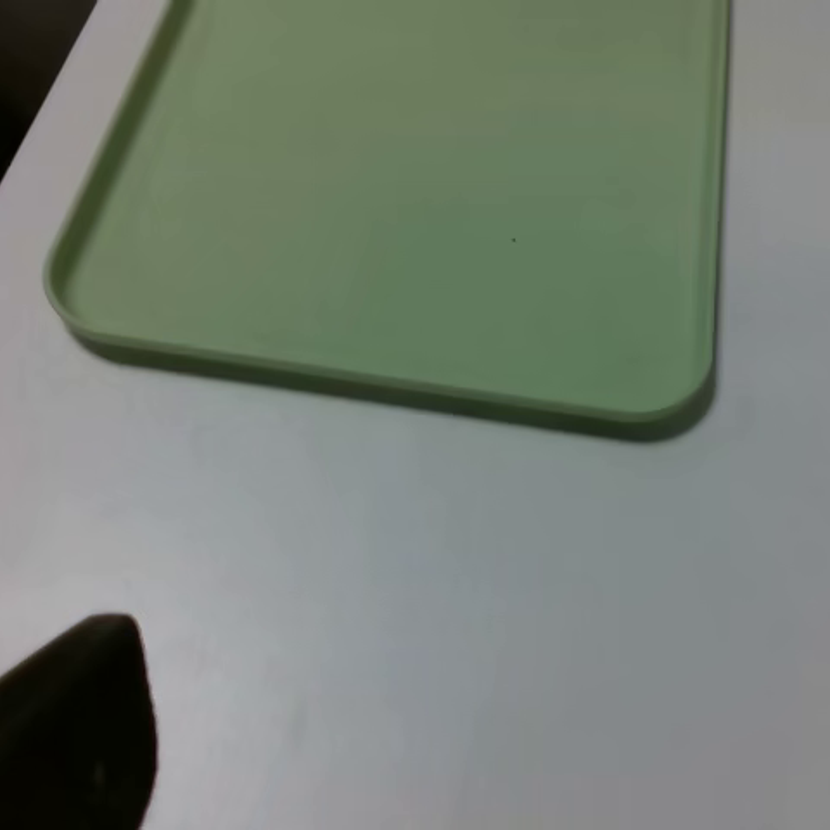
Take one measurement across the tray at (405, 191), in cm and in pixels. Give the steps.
Actual size ≈ 26.0 cm
Opposite edges: (81, 194), (721, 221)
Size in the image = sqrt((721 - 81)^2 + (221 - 194)^2) = 641 px
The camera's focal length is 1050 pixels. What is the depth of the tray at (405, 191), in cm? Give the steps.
Depth = focal length * actual size / size in the image = 1050 * 26.0 / 641 = 42.6 cm
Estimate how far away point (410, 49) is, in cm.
48.9
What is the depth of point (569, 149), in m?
0.463
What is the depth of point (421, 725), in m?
0.334
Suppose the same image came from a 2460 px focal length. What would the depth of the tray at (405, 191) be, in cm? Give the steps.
Depth = focal length * actual size / size in the image = 2460 * 26.0 / 641 = 99.8 cm
